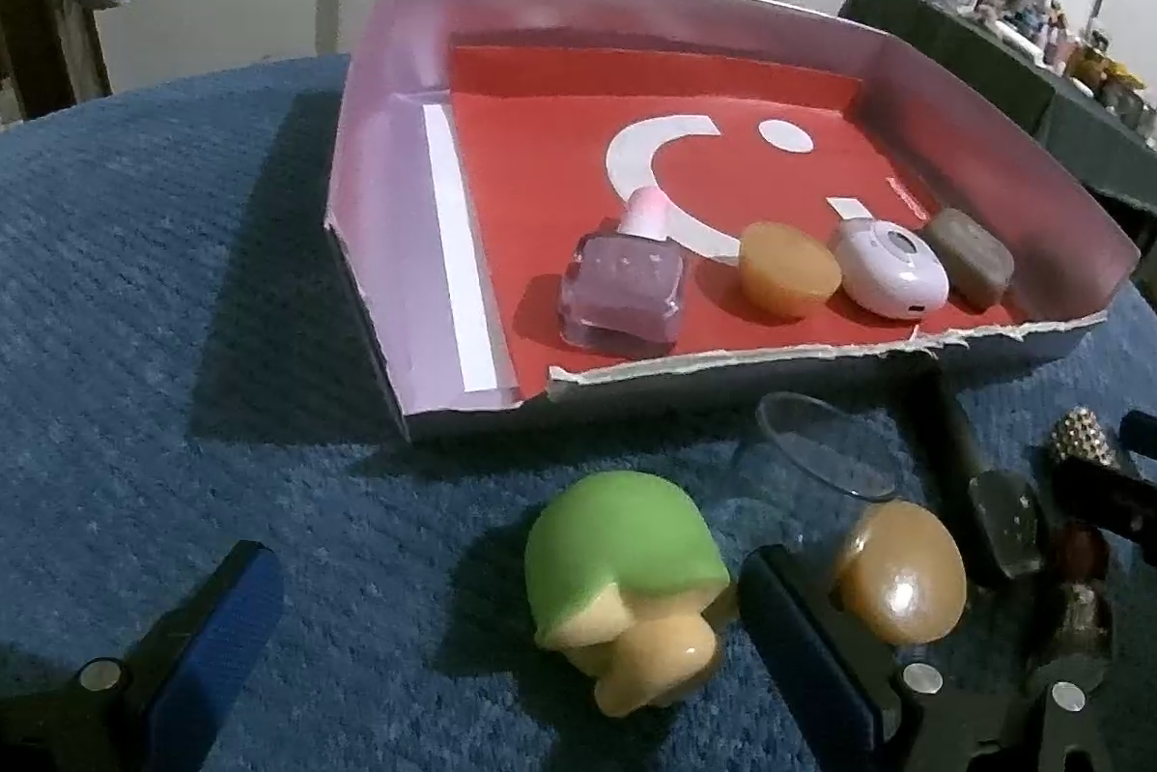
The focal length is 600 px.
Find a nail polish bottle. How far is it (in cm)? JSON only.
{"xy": [619, 298], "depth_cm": 15.8}
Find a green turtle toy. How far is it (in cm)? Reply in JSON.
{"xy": [631, 594], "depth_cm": 9.5}
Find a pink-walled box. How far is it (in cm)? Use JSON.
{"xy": [405, 228], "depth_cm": 20.6}
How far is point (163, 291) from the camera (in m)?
0.18
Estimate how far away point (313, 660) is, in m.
0.11
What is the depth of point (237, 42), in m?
1.08
